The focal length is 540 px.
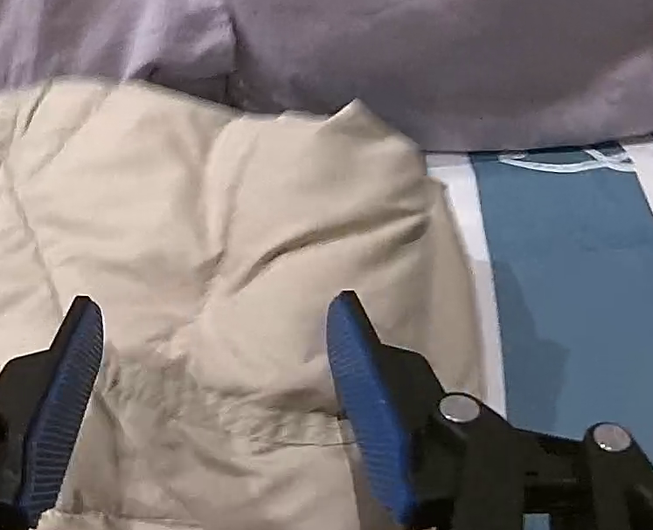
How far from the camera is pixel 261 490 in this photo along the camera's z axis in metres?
0.117

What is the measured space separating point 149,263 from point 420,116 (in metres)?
0.224

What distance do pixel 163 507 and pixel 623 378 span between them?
199 mm

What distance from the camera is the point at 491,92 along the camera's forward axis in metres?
0.297

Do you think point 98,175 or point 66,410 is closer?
point 66,410

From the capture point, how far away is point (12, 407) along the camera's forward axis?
7.4 centimetres

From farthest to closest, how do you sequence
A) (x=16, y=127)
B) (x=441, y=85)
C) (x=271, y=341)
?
(x=441, y=85) > (x=16, y=127) > (x=271, y=341)

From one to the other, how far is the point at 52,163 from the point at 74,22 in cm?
19.8

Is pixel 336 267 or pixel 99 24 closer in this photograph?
pixel 336 267

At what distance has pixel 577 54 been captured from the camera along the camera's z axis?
0.270 metres

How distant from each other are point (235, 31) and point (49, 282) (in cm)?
24.0

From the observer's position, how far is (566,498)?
2.88 inches

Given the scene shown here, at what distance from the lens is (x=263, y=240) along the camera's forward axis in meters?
0.146

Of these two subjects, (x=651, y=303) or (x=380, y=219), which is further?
(x=651, y=303)

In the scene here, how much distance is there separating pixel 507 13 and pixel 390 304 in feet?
0.648

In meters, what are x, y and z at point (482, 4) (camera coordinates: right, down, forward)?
(0.088, -0.132, 0.255)

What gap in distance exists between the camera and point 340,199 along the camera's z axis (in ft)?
0.494

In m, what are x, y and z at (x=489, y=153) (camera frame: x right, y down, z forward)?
(0.108, -0.068, 0.334)

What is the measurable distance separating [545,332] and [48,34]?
1.168 ft

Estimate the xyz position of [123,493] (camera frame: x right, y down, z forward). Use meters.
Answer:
(-0.045, 0.057, 0.115)

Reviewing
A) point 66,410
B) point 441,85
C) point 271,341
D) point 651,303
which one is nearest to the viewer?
point 66,410

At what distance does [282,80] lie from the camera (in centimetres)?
33.4

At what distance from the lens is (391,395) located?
88 millimetres
